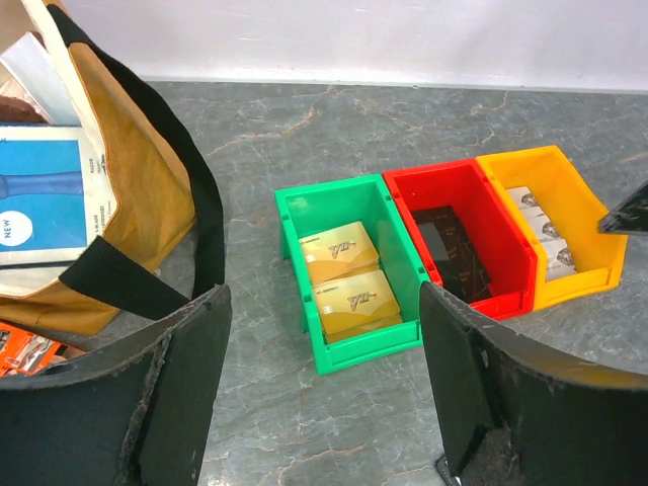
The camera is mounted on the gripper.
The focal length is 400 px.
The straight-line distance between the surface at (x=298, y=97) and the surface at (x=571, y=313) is 47 centimeters.
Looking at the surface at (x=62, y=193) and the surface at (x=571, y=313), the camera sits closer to the surface at (x=62, y=193).
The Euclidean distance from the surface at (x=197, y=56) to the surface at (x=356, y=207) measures 36 centimeters.
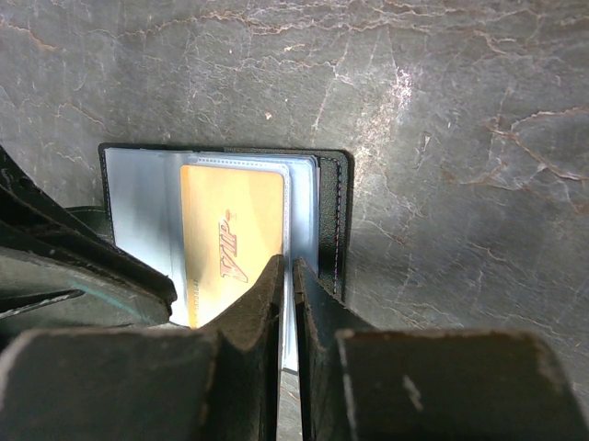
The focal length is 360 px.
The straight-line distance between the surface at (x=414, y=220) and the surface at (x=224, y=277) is 9 centimeters.
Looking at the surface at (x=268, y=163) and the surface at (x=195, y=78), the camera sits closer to the surface at (x=268, y=163).
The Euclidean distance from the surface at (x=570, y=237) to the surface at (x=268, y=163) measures 11 centimeters.
